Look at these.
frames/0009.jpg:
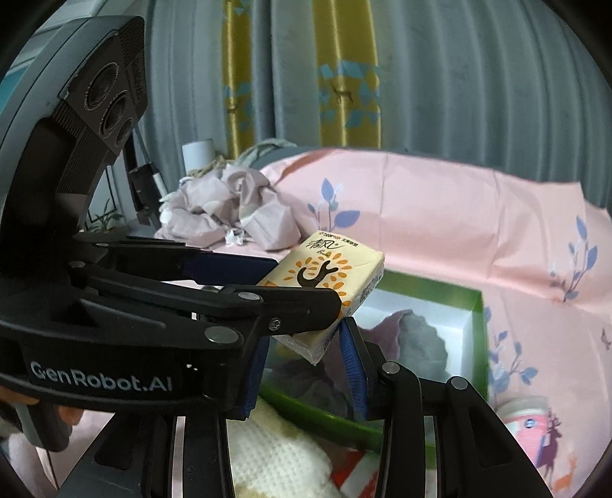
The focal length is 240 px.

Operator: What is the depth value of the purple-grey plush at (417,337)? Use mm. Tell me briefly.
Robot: It's about 201 mm away.
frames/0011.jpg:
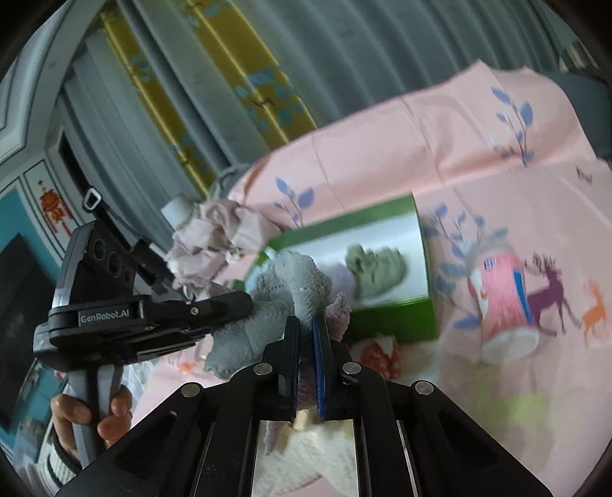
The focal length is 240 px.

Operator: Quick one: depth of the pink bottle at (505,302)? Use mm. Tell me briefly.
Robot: It's 135 mm away.
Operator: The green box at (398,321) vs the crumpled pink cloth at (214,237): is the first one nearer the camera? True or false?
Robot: true
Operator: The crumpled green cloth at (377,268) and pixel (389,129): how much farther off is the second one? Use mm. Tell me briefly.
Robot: By about 130 mm.
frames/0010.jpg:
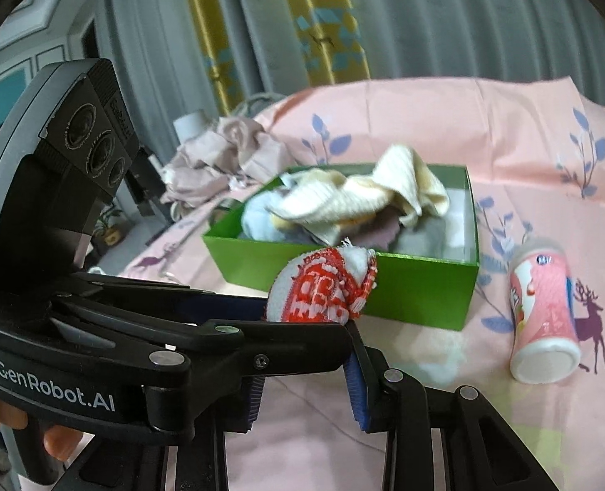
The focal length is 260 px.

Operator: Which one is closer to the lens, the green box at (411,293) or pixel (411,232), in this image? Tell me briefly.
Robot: Closer: the green box at (411,293)
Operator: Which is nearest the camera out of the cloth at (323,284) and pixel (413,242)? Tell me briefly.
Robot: The cloth at (323,284) is closest.
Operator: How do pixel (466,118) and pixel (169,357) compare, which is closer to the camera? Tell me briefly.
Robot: pixel (169,357)
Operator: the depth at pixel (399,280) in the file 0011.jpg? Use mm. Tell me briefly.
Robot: Estimated at 278 mm.
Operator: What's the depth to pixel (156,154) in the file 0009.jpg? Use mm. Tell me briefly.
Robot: Pixel (156,154) in the file 0009.jpg sits about 1232 mm away.
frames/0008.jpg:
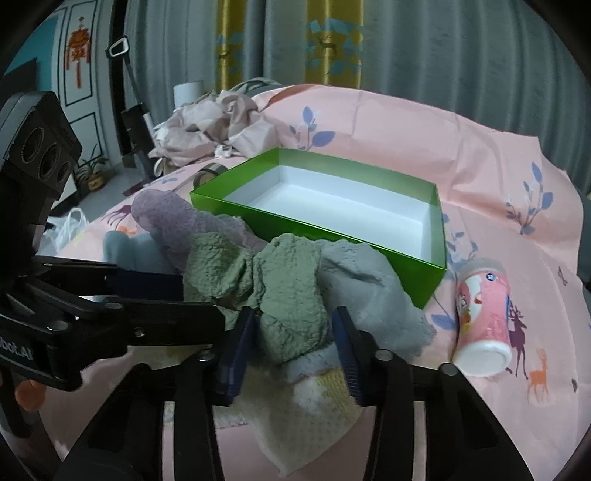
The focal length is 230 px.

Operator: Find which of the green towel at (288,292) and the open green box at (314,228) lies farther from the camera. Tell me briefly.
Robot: That's the open green box.
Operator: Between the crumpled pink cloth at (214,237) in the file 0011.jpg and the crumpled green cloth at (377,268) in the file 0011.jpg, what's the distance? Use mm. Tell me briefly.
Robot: Looks like 446 mm.
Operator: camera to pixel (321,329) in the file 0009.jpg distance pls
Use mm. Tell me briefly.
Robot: The camera is 102 mm from pixel (321,329) in the file 0009.jpg.
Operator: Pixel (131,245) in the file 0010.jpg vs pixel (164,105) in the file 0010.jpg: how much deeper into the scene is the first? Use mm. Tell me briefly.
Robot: 511 mm farther.
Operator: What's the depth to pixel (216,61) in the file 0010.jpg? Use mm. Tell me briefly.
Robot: Estimated at 891 mm.
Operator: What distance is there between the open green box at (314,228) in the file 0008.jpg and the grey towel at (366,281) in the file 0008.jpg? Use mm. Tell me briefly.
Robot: About 57 mm, straight-line.
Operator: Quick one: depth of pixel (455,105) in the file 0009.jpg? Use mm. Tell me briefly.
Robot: The camera is 556 mm from pixel (455,105) in the file 0009.jpg.
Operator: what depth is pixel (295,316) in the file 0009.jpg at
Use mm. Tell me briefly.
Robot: About 86 mm.
